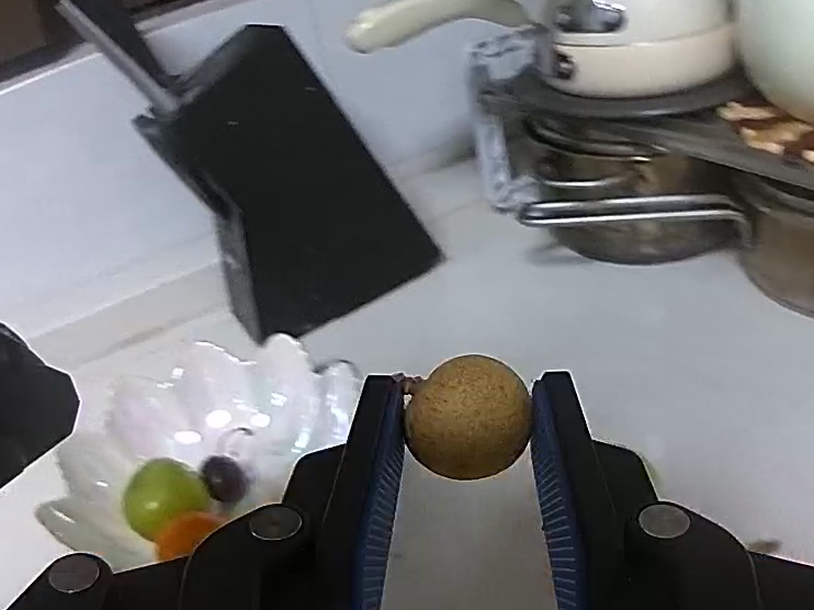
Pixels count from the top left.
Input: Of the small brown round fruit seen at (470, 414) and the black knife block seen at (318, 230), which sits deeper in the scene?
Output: The black knife block
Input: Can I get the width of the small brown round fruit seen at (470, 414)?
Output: About 2.1 cm
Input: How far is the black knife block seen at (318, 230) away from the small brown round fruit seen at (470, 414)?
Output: About 40.6 cm
